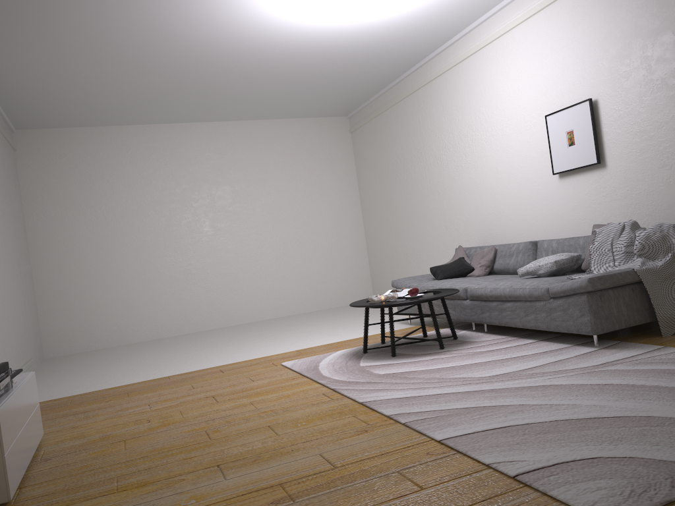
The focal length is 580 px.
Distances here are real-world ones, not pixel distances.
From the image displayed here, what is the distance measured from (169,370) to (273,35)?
139 inches

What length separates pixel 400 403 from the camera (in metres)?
3.24

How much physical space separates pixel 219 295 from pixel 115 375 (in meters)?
3.33

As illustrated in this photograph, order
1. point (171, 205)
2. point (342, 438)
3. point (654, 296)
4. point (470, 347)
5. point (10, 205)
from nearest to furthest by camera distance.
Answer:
point (342, 438) → point (654, 296) → point (470, 347) → point (10, 205) → point (171, 205)

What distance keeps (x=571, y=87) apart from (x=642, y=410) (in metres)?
3.57

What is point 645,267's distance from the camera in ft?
13.3

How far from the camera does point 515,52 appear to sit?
19.5 feet

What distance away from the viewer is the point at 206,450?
291 centimetres

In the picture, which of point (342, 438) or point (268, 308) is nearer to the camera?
point (342, 438)

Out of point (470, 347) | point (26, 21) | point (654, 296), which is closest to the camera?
point (654, 296)

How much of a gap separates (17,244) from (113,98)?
7.07 ft

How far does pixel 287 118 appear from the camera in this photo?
9642mm

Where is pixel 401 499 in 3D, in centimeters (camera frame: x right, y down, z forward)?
(14, 86, 205)

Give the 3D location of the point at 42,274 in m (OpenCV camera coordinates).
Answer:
(-4.45, 0.29, 8.17)

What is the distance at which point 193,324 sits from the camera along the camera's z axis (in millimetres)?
8914

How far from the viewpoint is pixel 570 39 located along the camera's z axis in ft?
17.3

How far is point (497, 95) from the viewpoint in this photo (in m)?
6.31

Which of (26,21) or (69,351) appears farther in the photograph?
(69,351)

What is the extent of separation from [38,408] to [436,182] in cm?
543

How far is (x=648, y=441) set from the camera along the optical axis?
7.33ft

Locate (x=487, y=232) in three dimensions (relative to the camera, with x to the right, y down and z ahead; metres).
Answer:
(1.47, -0.24, 6.80)

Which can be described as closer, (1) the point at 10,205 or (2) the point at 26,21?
(2) the point at 26,21

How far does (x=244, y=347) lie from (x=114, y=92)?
11.5 feet
